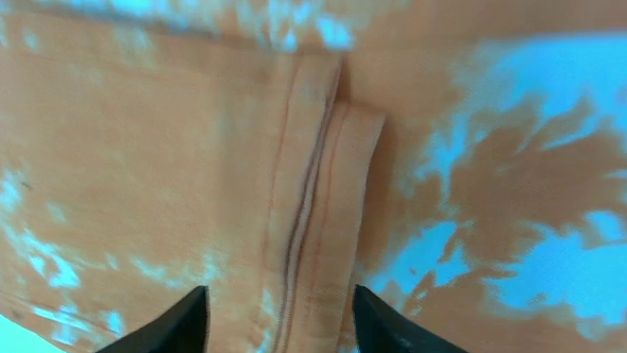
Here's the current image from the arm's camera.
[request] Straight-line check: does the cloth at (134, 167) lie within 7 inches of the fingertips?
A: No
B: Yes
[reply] B
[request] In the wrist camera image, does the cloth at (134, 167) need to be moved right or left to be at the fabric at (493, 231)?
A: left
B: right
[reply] B
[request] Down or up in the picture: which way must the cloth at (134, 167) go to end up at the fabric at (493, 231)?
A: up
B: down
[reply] B
